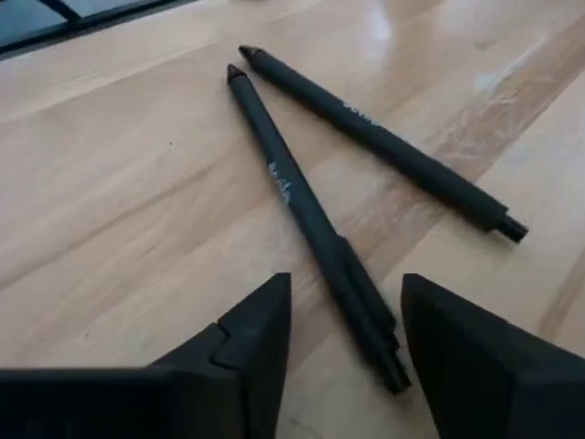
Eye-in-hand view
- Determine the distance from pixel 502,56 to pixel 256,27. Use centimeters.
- My estimate is 13.5 centimeters.
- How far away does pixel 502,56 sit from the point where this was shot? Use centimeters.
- I'd estimate 20.9 centimeters.
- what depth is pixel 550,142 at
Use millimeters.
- 165 millimeters from the camera.
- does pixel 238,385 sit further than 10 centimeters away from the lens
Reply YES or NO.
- NO
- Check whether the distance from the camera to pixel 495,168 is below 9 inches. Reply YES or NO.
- YES
